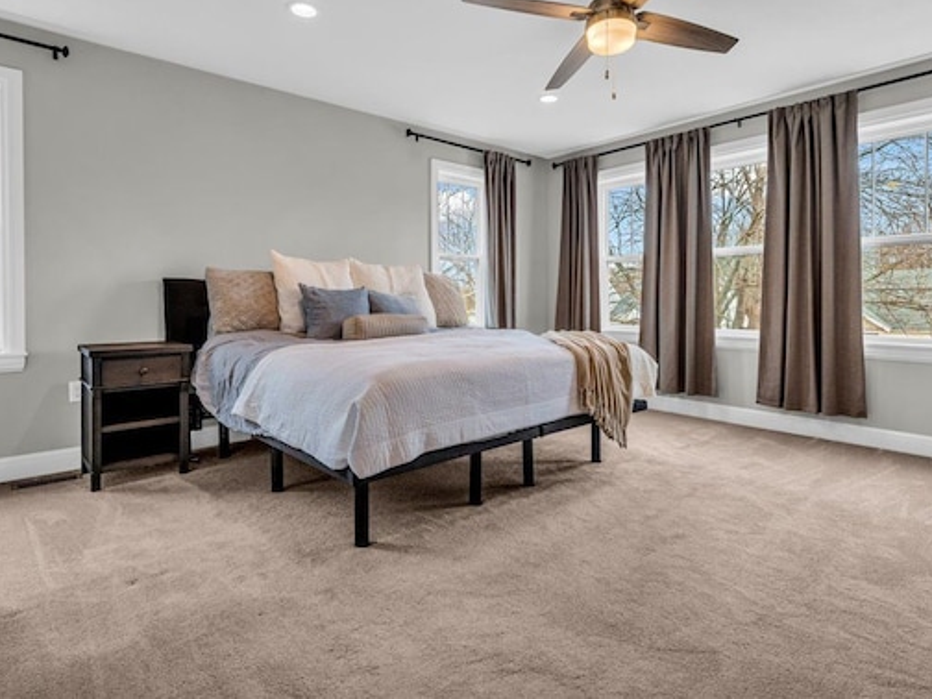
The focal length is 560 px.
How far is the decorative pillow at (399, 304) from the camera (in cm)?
380.9
